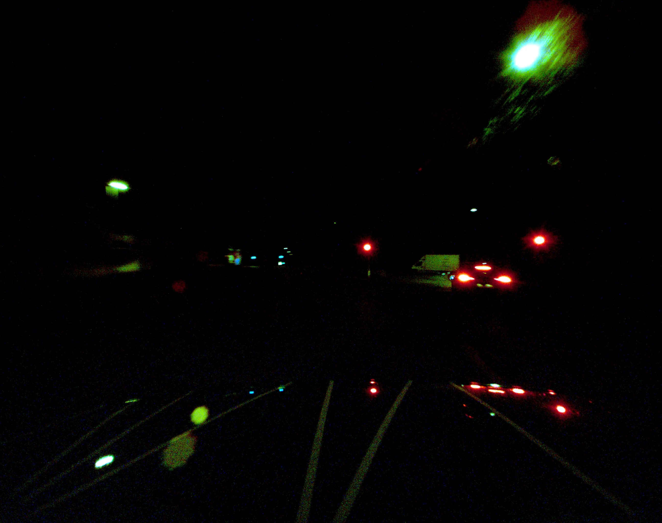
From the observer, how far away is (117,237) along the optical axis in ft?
49.8

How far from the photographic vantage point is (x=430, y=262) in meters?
33.8

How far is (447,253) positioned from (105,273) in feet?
157

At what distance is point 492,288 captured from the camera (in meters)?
8.23

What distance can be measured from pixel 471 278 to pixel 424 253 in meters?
40.9

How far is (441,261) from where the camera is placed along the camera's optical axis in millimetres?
32953

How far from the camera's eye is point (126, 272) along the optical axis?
16219 millimetres

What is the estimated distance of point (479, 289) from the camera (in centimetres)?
836

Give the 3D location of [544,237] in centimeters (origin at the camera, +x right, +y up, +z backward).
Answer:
(5134, 645, -5630)

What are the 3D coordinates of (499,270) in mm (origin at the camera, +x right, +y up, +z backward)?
(30058, -1128, -41657)

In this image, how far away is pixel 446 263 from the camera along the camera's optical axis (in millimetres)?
32584

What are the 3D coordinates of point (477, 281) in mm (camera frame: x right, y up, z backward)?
(5289, -611, -8456)

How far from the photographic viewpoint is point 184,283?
15.8 metres

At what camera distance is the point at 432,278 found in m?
32.3
